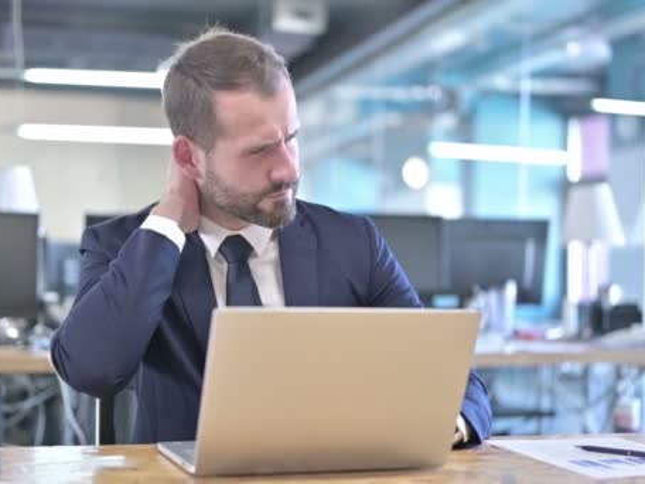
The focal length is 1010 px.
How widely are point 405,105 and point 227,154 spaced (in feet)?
23.5

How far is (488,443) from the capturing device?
1.49 meters

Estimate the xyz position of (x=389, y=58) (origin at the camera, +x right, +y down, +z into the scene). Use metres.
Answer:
(0.55, -1.51, 8.29)

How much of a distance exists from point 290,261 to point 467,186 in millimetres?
6306

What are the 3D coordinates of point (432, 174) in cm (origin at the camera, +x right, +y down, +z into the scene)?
(90, -55, 830)

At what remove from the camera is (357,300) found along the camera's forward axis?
1.75 metres

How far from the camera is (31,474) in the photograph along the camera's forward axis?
3.81 ft

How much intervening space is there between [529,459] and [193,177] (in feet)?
2.29

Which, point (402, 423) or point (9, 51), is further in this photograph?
point (9, 51)

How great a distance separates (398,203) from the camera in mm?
8832

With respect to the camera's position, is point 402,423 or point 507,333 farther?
point 507,333

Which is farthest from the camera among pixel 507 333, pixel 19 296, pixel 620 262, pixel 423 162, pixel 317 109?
pixel 317 109

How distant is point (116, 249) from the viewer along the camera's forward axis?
172 cm

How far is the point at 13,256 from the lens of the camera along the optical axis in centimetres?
349

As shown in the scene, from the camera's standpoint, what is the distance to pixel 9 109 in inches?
424

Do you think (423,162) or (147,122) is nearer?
(423,162)

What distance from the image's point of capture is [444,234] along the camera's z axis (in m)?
4.09

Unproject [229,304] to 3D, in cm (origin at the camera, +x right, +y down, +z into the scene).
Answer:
(-15, 10, 164)

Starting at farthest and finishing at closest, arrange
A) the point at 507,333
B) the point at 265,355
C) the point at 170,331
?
the point at 507,333 → the point at 170,331 → the point at 265,355

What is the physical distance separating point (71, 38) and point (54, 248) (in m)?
5.59

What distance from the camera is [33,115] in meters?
11.0

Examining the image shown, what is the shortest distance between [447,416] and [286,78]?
0.63m

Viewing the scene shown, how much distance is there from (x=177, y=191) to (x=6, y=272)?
203cm
